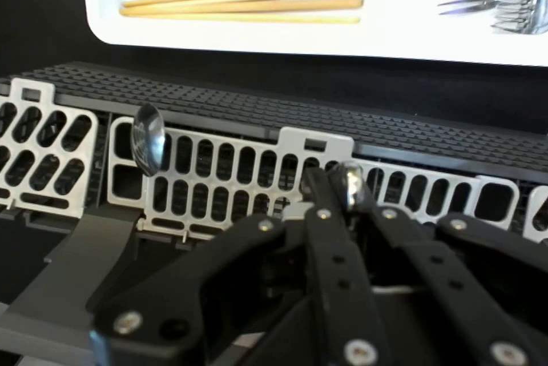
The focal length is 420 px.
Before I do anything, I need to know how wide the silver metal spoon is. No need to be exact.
~17 mm
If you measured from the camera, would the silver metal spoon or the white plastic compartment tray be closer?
the silver metal spoon
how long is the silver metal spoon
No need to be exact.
~38 mm
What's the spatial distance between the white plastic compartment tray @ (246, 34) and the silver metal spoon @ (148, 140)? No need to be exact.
~164 mm
